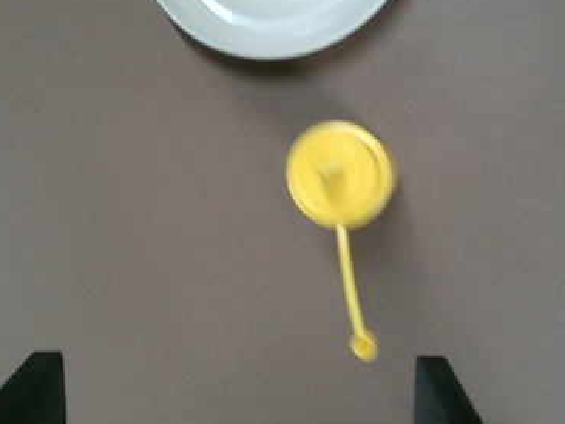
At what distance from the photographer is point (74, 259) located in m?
0.465

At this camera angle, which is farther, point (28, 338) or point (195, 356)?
point (28, 338)

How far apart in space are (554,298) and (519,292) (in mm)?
22

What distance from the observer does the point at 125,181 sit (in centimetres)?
44.9

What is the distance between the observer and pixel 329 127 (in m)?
0.270

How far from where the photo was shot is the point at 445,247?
1.307 ft

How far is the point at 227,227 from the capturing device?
1.423 feet

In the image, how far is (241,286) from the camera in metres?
0.435

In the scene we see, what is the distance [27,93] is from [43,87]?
1.6cm

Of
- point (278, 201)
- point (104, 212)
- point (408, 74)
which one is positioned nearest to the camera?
point (408, 74)

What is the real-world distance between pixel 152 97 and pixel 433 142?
20.5cm

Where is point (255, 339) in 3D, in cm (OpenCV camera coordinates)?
(-1.9, 9.0, 43.6)

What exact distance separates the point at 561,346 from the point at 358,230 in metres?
0.147

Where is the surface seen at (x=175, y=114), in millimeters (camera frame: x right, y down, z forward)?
(-79, -72, 435)

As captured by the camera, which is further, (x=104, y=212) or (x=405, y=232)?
(x=104, y=212)

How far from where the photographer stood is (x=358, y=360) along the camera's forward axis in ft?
1.377

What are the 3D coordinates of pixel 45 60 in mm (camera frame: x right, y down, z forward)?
(-185, -118, 456)

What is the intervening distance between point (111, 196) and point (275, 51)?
0.168 metres

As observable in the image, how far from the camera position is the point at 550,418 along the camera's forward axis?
39.4 cm

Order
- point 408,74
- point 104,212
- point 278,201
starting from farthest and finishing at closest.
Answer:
point 104,212 > point 278,201 > point 408,74

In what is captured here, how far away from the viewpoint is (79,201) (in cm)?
45.9

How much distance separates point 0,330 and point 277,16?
0.329 metres
